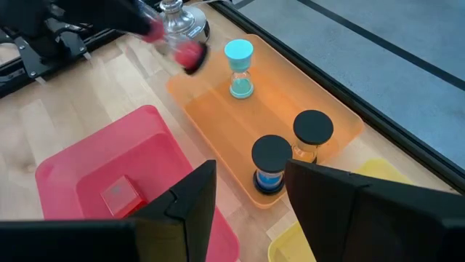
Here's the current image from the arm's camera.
Operator: To bring the red tray located at (133, 149) over to the teal cap located at (240, 47), does the robot need to move it down or up in the image?
Robot: Up.
Operator: Which vertical direction in the image is the orange tray located at (231, 120) from the teal cap located at (240, 47)? Answer up or down.
Robot: Down.
Operator: What direction should the gripper shift laterally to get farther from the red tray located at (133, 149)?
Robot: Right.
